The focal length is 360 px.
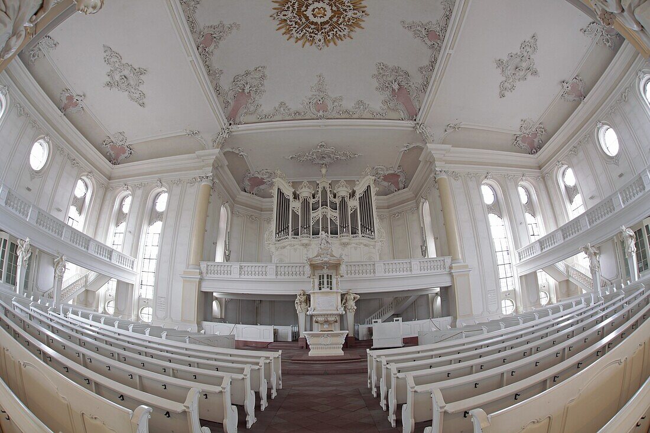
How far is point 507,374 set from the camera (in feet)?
12.1

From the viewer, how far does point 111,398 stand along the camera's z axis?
3365 millimetres

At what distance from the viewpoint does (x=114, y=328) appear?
9031 millimetres

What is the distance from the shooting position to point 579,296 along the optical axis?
12805mm

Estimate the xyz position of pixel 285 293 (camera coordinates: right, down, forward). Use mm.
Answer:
(-1634, 3194, 15047)

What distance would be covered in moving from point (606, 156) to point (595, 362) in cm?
1425

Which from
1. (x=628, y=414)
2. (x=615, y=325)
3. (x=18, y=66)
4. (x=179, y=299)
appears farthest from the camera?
(x=179, y=299)

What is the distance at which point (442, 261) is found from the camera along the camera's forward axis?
50.6ft

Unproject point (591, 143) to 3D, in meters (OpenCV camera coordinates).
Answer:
(10.67, -2.91, 14.47)

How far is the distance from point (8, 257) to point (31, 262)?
918 millimetres

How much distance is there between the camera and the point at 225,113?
16.7m

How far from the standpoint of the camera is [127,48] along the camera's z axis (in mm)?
13078

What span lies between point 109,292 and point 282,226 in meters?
8.32

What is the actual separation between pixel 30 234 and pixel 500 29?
17156 mm

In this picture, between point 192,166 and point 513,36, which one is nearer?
point 513,36

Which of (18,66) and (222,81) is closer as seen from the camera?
(18,66)

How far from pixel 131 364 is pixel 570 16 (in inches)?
611

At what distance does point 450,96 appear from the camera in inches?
606

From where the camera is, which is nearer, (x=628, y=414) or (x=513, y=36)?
(x=628, y=414)

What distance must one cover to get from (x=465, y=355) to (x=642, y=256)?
10455mm

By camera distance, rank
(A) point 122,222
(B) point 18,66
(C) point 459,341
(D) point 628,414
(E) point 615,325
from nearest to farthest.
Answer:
(D) point 628,414, (E) point 615,325, (C) point 459,341, (B) point 18,66, (A) point 122,222

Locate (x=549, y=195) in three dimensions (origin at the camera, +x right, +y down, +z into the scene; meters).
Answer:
(10.72, -0.99, 17.30)

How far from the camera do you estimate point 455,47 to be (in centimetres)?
1332
